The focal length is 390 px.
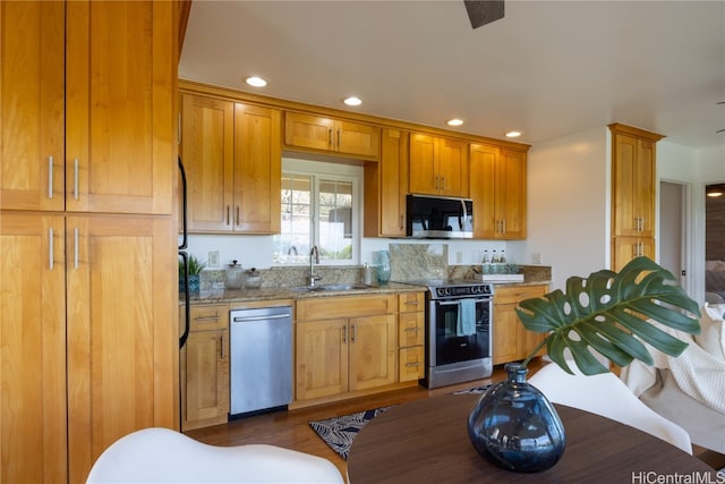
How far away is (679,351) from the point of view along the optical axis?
812 millimetres

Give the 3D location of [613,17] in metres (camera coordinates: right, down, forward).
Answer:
(1.29, -1.16, 2.01)

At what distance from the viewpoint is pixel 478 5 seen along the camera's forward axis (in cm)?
134

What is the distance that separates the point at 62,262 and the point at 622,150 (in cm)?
452

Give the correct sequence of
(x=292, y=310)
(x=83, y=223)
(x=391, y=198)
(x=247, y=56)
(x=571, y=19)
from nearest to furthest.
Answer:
(x=83, y=223), (x=571, y=19), (x=247, y=56), (x=292, y=310), (x=391, y=198)

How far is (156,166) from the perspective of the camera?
66.7 inches

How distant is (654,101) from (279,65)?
9.71 feet

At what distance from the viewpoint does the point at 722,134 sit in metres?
4.05

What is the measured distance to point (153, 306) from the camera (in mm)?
1694

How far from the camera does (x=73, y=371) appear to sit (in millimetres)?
1570

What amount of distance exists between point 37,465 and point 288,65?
2409mm

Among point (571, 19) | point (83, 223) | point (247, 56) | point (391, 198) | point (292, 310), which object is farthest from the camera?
point (391, 198)

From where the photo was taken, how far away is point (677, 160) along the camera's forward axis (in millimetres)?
4527

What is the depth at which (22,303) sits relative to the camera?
150cm

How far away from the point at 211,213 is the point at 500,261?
11.0ft

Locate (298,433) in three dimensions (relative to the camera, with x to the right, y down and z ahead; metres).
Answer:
(-0.43, 1.28, 2.60)

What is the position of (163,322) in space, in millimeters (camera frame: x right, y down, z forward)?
(-872, 353, 1708)

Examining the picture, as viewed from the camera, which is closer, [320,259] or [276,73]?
[276,73]

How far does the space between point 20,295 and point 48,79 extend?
84cm

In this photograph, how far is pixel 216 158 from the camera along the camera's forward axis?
9.66 ft

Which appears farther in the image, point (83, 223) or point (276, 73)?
point (276, 73)

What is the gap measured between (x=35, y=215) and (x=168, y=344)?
0.72 metres

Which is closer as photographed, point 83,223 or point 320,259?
point 83,223
